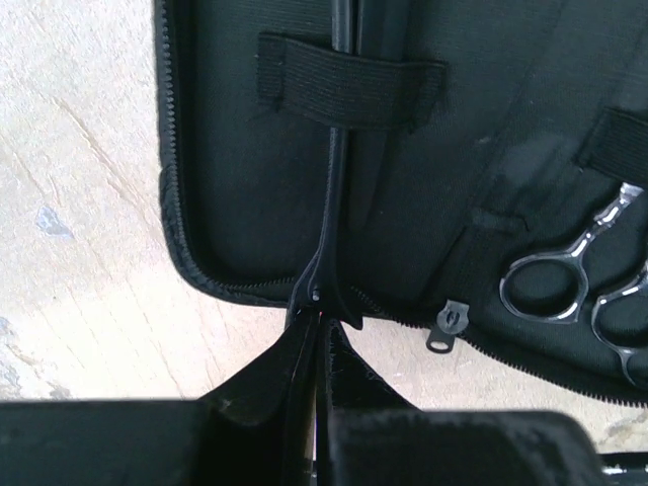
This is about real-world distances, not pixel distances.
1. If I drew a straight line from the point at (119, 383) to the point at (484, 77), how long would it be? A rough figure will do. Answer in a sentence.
The distance separating the point at (119, 383) and the point at (484, 77) is roughly 25 cm.
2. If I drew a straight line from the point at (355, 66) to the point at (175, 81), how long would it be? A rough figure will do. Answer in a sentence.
The distance separating the point at (355, 66) and the point at (175, 81) is roughly 6 cm.
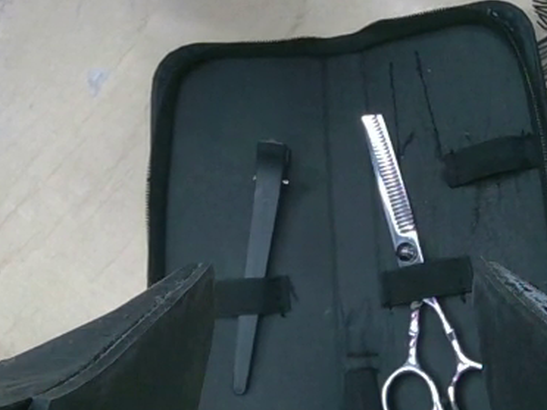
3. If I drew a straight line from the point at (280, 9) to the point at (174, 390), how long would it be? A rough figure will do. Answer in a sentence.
The distance separating the point at (280, 9) and the point at (174, 390) is roughly 28 cm.
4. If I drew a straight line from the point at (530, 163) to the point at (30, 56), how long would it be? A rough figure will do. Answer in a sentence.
The distance separating the point at (530, 163) and the point at (30, 56) is roughly 33 cm.
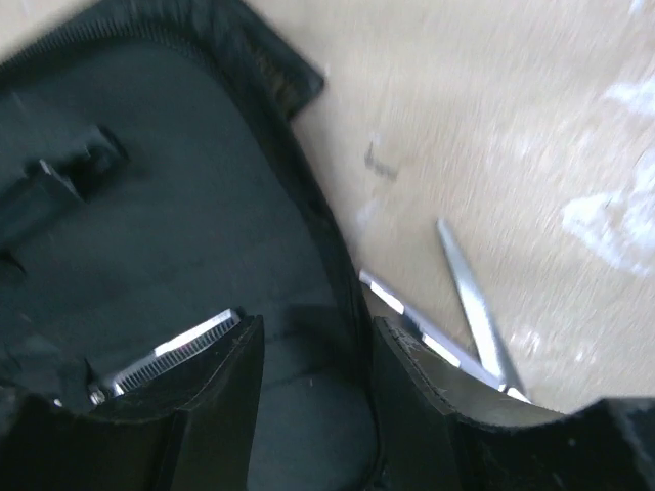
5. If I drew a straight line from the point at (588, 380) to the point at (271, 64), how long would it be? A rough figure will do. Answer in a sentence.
The distance separating the point at (588, 380) and the point at (271, 64) is roughly 15 cm.
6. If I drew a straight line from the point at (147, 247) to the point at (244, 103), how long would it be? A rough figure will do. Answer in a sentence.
The distance separating the point at (147, 247) and the point at (244, 103) is roughly 6 cm.
